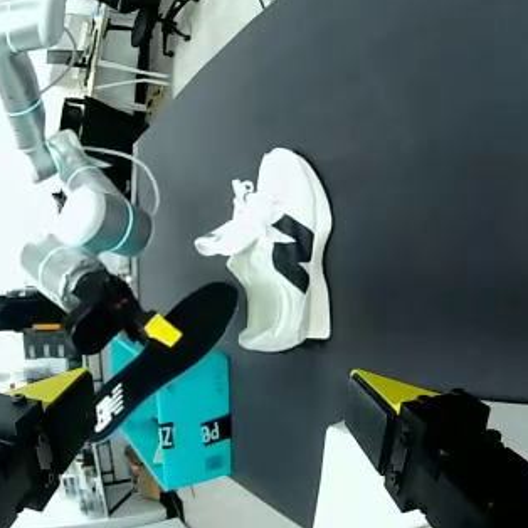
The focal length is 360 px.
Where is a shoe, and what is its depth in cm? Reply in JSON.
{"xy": [276, 234], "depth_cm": 46.3}
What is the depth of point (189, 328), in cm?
41.6
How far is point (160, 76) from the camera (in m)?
3.173
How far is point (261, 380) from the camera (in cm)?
60.2
